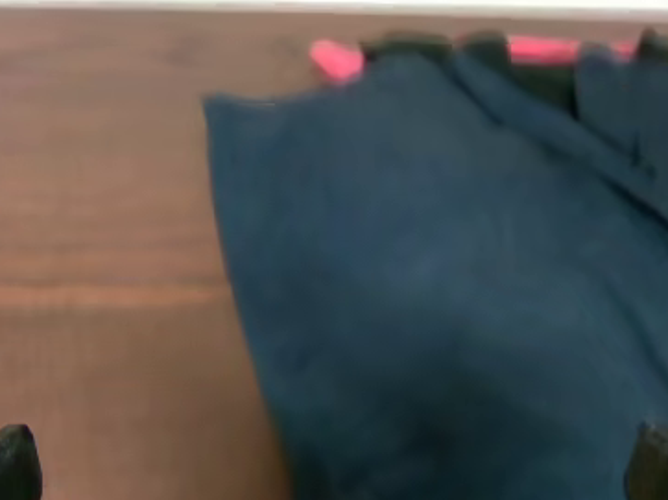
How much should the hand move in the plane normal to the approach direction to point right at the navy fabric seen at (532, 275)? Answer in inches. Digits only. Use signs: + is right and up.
(4.5, -3.2)

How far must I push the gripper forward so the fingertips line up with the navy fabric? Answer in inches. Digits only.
9.3

